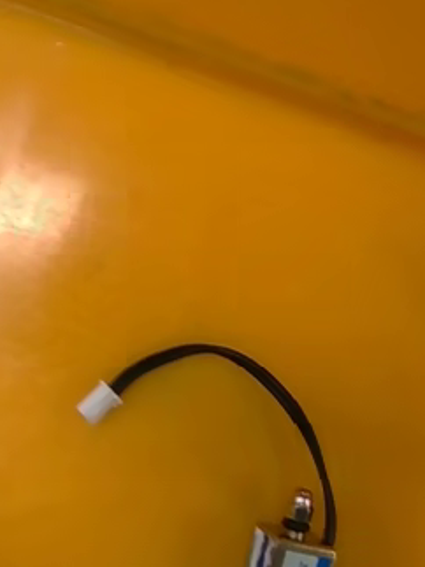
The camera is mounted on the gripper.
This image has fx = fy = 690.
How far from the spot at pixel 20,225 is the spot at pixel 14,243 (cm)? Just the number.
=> 0.4
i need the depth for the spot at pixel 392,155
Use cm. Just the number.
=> 16.5
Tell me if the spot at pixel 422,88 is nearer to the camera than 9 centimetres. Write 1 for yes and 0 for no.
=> 0
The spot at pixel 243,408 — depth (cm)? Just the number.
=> 15.2
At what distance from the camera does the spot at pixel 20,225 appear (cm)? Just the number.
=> 14.9
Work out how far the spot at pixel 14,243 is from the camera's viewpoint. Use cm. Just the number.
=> 14.8
